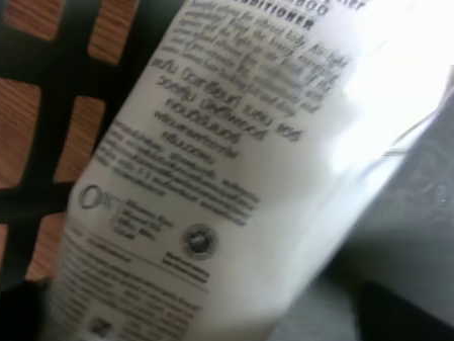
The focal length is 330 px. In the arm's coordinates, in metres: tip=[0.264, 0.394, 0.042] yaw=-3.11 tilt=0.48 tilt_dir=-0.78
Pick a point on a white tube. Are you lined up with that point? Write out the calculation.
White tube: at (216, 206)
Where the gripper would land: (193, 299)
Offset right in the picture ≈ 0.012 m
Offset up in the picture ≈ 0.033 m
Picture right, in the arm's axes = (cos(yaw), sin(yaw)) = (cos(-3.11), sin(-3.11)) = (-1.000, -0.032)
Picture up, in the arm's axes = (-sin(yaw), cos(yaw)) = (0.032, -1.000)
Move = offset right * picture right + offset up * picture up = 0.012 * (-1.000, -0.032) + 0.033 * (0.032, -1.000) = (-0.011, -0.033) m
Target = tip + move = (0.264, 0.394) + (-0.011, -0.033) = (0.253, 0.361) m
Distance to move = sqrt((-0.011)^2 + (-0.033)^2) = 0.035 m
Lined up (within 0.02 m)? 0.035 >= 0.02, so no
